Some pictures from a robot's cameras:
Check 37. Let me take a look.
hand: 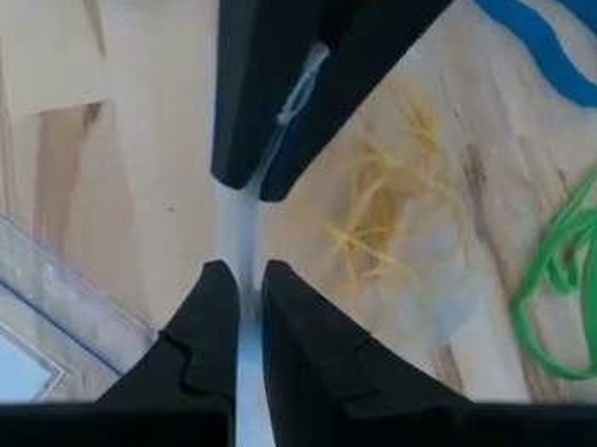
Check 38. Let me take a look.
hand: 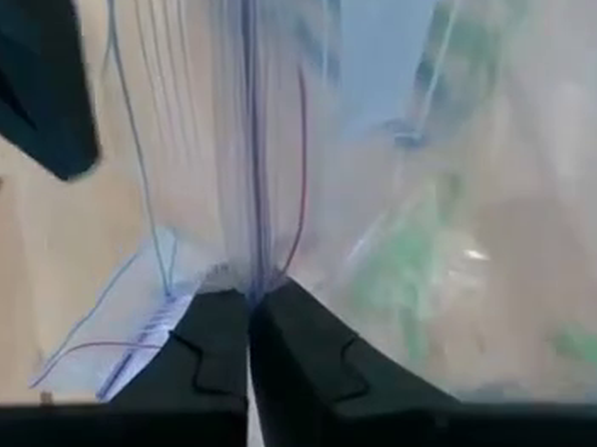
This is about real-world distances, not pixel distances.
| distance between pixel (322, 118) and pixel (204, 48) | 7.5 cm. |
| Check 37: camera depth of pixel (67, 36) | 22.0 cm. |
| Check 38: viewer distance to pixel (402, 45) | 31.2 cm. |
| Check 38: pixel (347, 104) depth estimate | 30.0 cm. |
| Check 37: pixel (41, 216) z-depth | 20.3 cm. |
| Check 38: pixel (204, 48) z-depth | 29.4 cm. |
